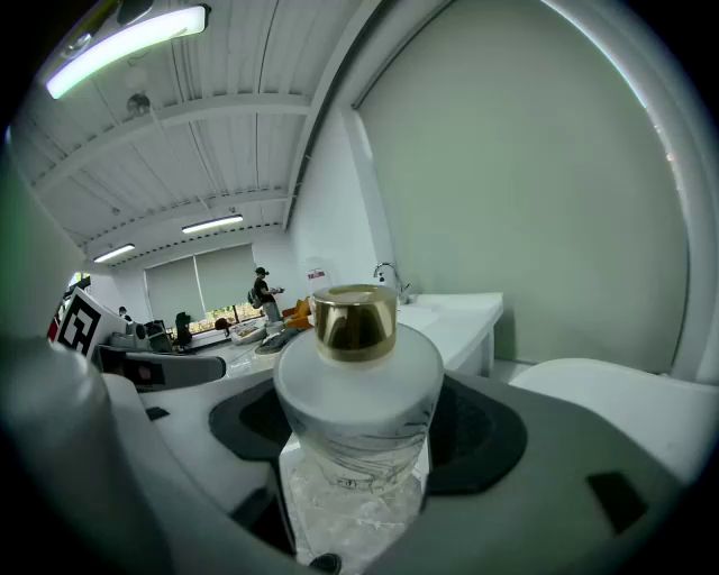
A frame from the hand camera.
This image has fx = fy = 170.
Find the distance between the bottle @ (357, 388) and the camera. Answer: Its depth is about 7.4 cm.
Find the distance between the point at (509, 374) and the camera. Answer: Its depth is about 59.4 cm.
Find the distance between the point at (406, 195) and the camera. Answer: Its depth is about 104.0 cm.
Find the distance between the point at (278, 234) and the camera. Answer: Its depth is about 450.5 cm.
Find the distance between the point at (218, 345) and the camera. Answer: Its depth is about 340.5 cm.
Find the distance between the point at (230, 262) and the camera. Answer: Its depth is about 399.1 cm.
